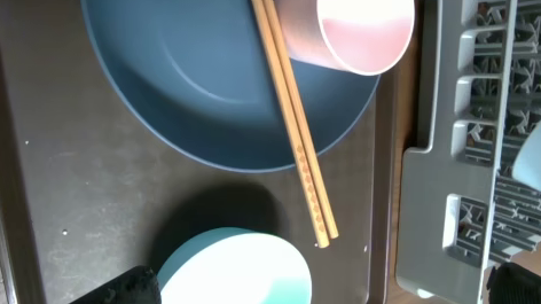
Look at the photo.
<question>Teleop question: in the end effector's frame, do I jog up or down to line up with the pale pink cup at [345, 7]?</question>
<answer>up</answer>
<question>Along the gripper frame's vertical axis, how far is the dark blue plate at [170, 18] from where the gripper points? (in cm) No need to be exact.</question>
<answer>up: 4</answer>
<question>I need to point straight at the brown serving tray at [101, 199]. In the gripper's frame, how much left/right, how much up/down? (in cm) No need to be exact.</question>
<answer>left: 14, down: 6</answer>
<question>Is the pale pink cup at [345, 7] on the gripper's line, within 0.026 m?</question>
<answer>No</answer>
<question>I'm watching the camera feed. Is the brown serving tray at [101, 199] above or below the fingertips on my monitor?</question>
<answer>Above</answer>
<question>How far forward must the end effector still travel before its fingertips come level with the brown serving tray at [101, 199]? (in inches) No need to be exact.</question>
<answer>5</answer>
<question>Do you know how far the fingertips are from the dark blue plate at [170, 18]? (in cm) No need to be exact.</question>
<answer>21</answer>
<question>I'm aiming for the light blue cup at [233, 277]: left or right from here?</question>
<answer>left</answer>
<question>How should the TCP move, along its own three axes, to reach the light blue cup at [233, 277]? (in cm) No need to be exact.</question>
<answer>left: 7, down: 15, forward: 15</answer>
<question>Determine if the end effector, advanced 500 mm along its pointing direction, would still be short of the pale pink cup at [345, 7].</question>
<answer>No</answer>
